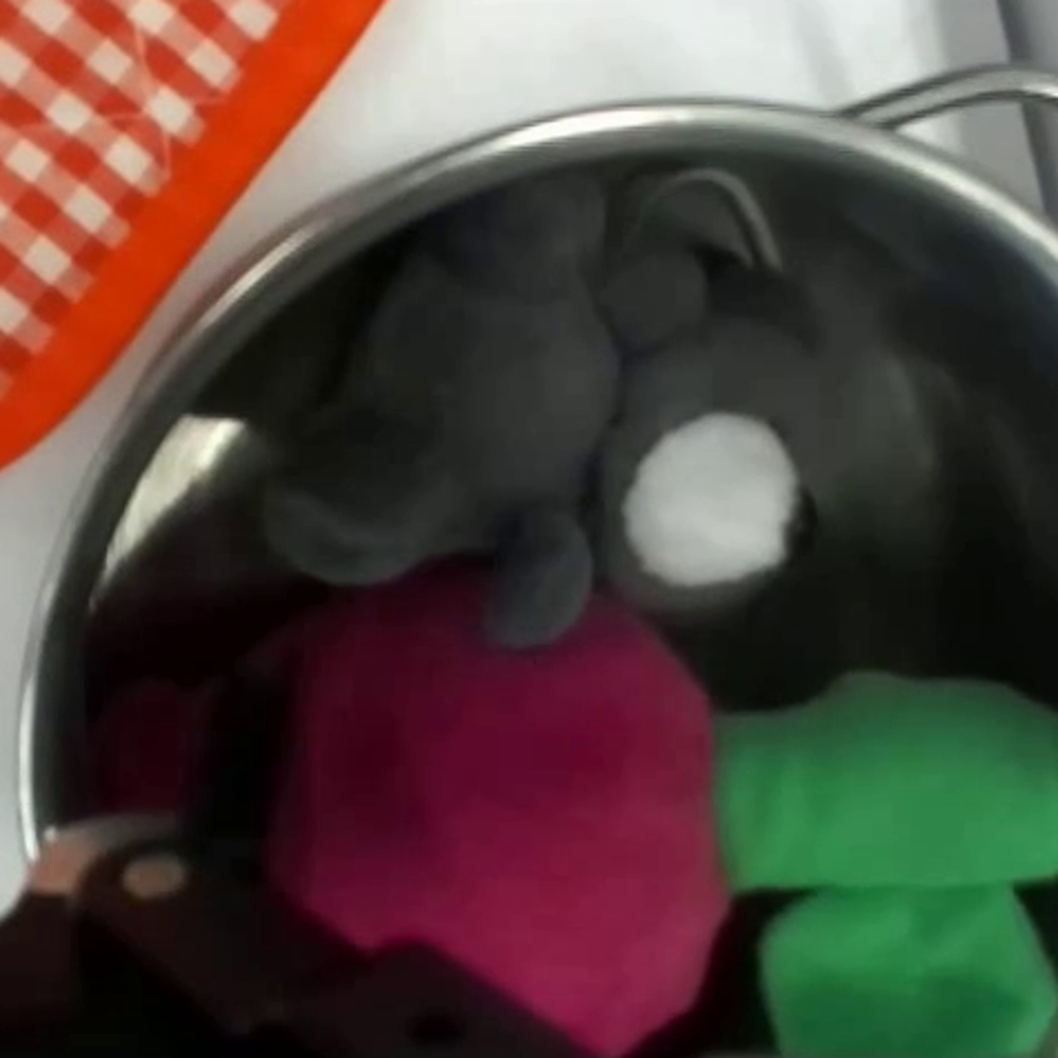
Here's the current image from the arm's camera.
Q1. If the camera's axes are x right, y down, z forward, what are the coordinates of the white snout relative to the camera, in m?
A1. [0.027, -0.004, 0.179]

